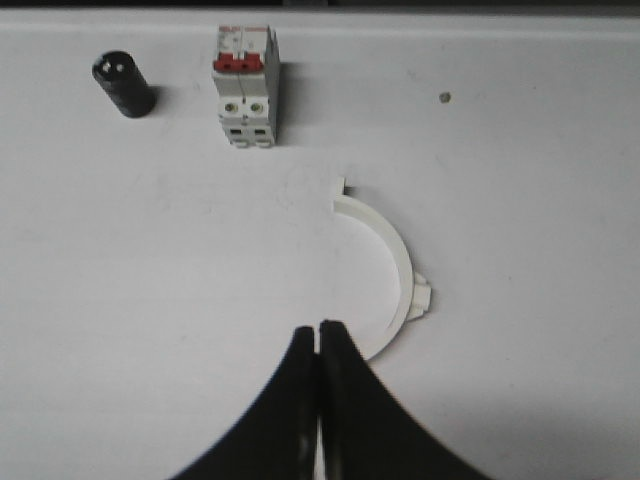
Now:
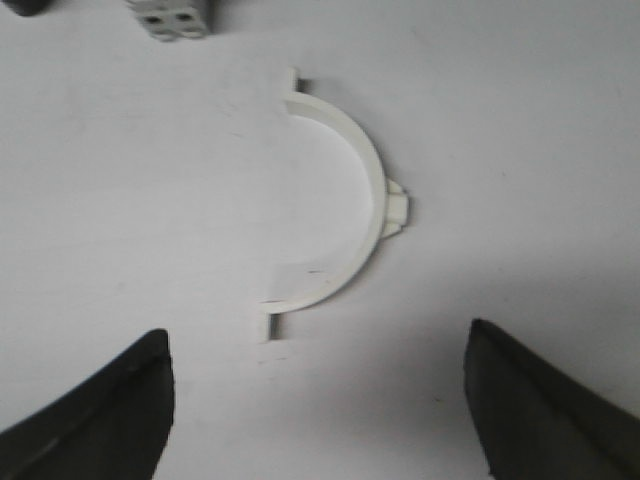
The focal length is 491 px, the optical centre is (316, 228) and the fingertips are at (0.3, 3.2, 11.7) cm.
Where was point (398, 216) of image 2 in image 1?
[422, 302]
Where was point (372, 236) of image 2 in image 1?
[399, 317]
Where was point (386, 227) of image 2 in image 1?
[411, 311]
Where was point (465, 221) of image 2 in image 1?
[478, 313]
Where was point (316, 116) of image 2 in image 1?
[357, 215]
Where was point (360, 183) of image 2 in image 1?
[390, 273]
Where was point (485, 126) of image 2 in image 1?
[496, 236]
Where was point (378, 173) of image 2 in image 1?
[407, 266]
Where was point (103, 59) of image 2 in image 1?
[189, 156]
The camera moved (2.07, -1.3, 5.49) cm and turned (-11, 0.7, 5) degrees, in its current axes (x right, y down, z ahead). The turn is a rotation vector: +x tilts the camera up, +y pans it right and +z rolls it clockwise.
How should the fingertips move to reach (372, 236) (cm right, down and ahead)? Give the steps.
In image 1: (399, 317)
Lens distortion: small
With the camera's turn undone = (399, 317) rotated by (11, -0.7, -5) degrees = (395, 215)
Disparity in x = 395 − 372 = 23 px
Pixels from centre = 395 − 316 = 79 px
Depth = (focal length × move right − pixels from centre × move ahead) / disparity = (491 × 2.07 − 79 × 5.49) / 23 = (1016.37 − 433.71) / 23 = 582.66 / 23 = 25.3 cm
Right of the camera = (x − centre x) × depth / focal length = (372 − 316) × 25.3 / 491 = 2.9 cm
Down from the camera = (y − centre y) × depth / focal length = (236 − 228) × 25.3 / 491 = 0.4 cm
From the fingertips = (right, down, depth) − fingertips = (2.9, 0.4, 25.3) − (0.3, 3.2, 11.7) = (2.6, -2.8, 13.6) cm
Between the fingers? no
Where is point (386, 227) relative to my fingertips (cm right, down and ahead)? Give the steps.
In image 1: (411, 311)
Lens distortion: small
With the camera's turn undone = (411, 311) rotated by (11, -0.7, -5) degrees = (406, 208)
Disparity in x = 406 − 386 = 20 px
Pixels from centre = 406 − 316 = 90 px
Depth = (focal length × move right − pixels from centre × move ahead) / disparity = (491 × 2.07 − 90 × 5.49) / 20 = (1016.37 − 494.1) / 20 = 522.27 / 20 = 26.1 cm
Right of the camera = (x − centre x) × depth / focal length = (386 − 316) × 26.1 / 491 = 3.7 cm
Down from the camera = (y − centre y) × depth / focal length = (227 − 228) × 26.1 / 491 = -0.1 cm
From the fingertips = (right, down, depth) − fingertips = (3.7, -0.1, 26.1) − (0.3, 3.2, 11.7) = (3.4, -3.3, 14.4) cm
Between the fingers? no
